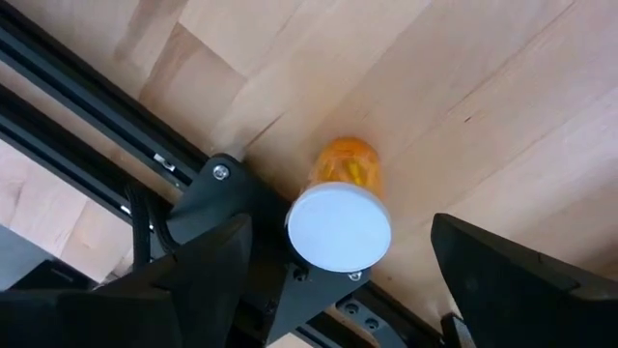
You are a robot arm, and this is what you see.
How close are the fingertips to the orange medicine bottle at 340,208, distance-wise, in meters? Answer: About 0.022 meters
